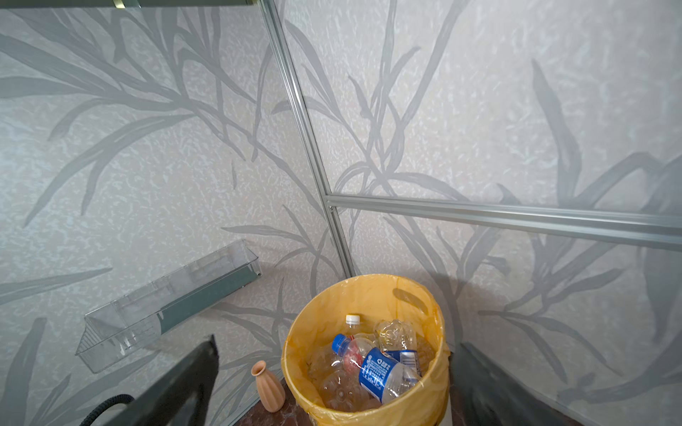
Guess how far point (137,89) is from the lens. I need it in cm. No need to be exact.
53 centimeters
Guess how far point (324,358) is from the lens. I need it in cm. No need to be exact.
42 centimeters
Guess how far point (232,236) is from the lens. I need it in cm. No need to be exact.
68 centimeters
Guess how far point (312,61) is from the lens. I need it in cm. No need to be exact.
63 centimeters
